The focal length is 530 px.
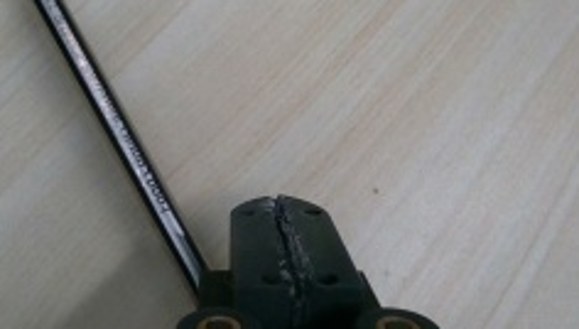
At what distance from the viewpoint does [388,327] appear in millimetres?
74

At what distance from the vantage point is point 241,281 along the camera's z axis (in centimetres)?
7.7

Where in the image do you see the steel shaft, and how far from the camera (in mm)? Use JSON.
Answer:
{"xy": [99, 99], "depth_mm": 118}

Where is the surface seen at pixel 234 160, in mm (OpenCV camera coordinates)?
(-13, -1, 124)

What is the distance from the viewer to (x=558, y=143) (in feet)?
0.489

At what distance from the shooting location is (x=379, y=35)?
0.472ft

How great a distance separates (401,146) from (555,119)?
46 mm

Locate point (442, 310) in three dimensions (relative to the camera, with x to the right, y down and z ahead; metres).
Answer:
(0.036, 0.035, 0.128)

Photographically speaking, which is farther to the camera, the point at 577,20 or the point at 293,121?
the point at 577,20

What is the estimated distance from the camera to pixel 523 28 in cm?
15.7

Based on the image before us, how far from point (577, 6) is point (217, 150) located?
113 millimetres

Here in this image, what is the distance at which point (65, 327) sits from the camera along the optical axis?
4.12 inches

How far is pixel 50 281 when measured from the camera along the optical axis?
0.106 meters

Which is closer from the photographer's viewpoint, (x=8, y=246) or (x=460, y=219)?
(x=8, y=246)

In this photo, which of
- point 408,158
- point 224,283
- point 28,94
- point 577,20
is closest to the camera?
point 224,283

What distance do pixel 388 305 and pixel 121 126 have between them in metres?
0.074

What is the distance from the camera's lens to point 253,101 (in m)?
0.130

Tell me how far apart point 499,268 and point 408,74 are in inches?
2.10
